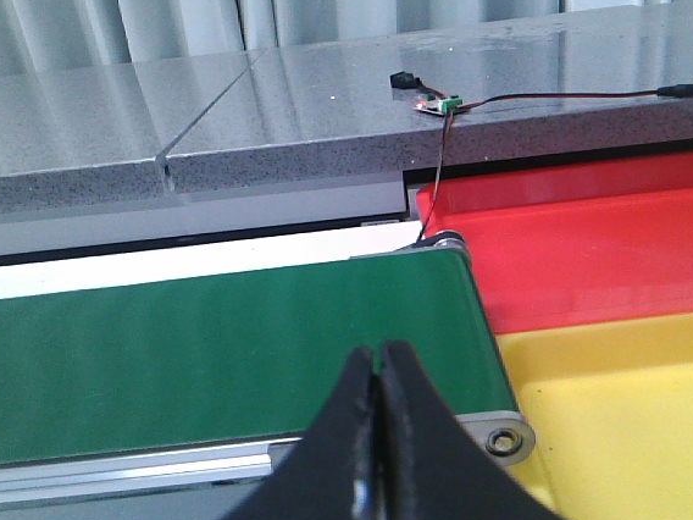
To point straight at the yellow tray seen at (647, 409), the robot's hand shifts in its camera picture down.
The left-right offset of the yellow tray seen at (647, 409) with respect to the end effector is 15.0 cm right.
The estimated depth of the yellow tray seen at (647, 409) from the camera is 34.2 cm.
